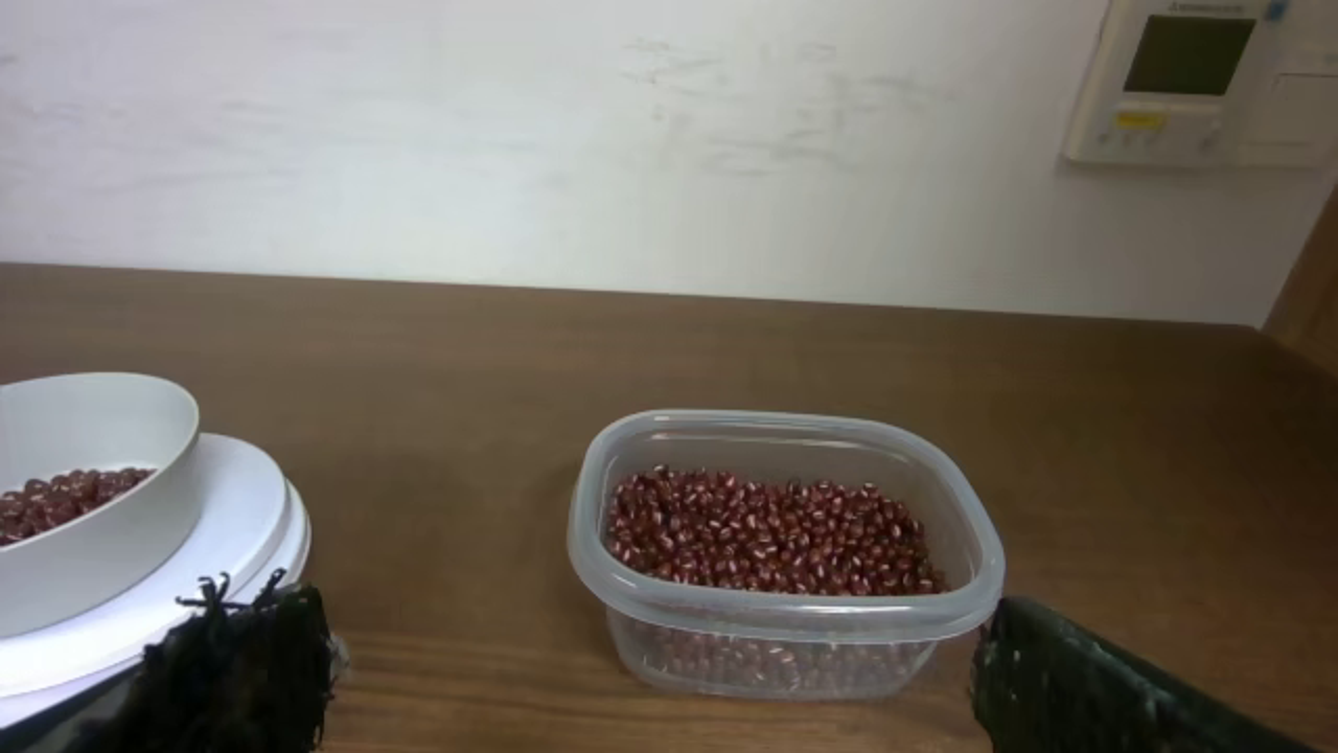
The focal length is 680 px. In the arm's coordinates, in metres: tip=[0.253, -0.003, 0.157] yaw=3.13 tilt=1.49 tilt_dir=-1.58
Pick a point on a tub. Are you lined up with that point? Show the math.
Tub: pixel (785, 549)
Where the gripper would land, going straight down: below the image
Offset right in the image: about 0.055 m
Offset up in the image: about 0.150 m
Image right, in the arm's axes = (cos(yaw), sin(yaw)) = (cos(3.13), sin(3.13)) = (-1.000, 0.012)
Image up, in the arm's axes = (-sin(yaw), cos(yaw)) = (-0.012, -1.000)
Move = offset right * image right + offset up * image up = 0.055 * (-1.000, 0.012) + 0.150 * (-0.012, -1.000) = (-0.057, -0.149) m
Target = tip + move = (0.253, -0.003) + (-0.057, -0.149) = (0.196, -0.152) m
Distance to move = sqrt((-0.057)^2 + (-0.149)^2) = 0.160 m
Lined up (within 0.02 m)? 0.160 >= 0.02, so no
